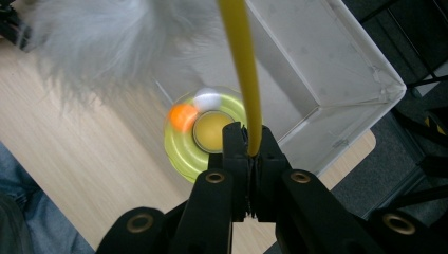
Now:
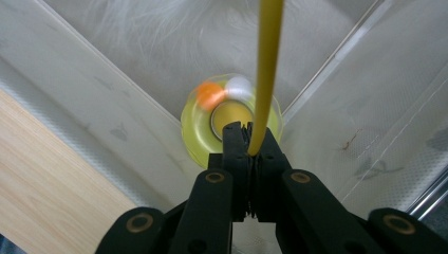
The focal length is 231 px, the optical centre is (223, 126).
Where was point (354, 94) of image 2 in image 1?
[295, 155]
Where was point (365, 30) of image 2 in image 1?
[307, 122]
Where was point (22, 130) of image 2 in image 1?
[93, 132]
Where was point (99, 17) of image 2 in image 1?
[166, 78]
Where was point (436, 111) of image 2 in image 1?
[317, 165]
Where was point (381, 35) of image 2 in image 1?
[312, 129]
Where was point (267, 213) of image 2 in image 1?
on the gripper
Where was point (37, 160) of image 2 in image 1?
[97, 154]
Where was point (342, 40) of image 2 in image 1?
[295, 125]
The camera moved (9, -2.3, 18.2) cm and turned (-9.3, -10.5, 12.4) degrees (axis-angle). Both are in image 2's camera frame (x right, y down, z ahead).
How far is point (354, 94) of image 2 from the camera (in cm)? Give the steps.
In image 1: (295, 155)
Lens distortion: small
With the camera's turn undone = (295, 155) rotated by (9.3, 10.5, -12.4) degrees = (345, 96)
Parallax in x = 345 - 354 = -9 px, too small to triangulate
Estimated depth ≈ 17.8 cm
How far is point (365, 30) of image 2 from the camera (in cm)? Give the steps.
In image 1: (307, 122)
Lens distortion: small
With the camera's turn undone = (307, 122) rotated by (9.3, 10.5, -12.4) degrees = (354, 57)
Parallax in y = 57 - 30 = 27 px
Pixels from centre = 57 - 126 = -69 px
Depth = (focal length · move down - pixels from centre · move ahead) / parallax = (231 · (-2.3) - (-69) · 18.2) / 27 = (-531.3 - (-1255.8)) / 27 = 724.5 / 27 = 26.8 cm
